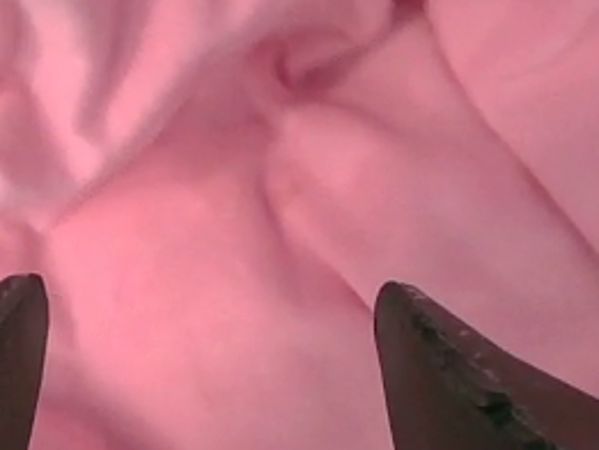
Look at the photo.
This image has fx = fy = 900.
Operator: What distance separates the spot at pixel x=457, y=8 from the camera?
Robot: About 19.7 centimetres
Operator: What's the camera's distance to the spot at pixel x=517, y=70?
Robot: About 19.4 centimetres
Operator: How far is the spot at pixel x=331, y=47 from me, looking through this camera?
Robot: About 20.2 centimetres
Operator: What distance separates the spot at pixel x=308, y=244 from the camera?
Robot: About 21.0 centimetres
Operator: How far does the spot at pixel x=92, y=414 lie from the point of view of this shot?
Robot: About 21.3 centimetres
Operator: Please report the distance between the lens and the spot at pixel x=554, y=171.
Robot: About 19.3 centimetres
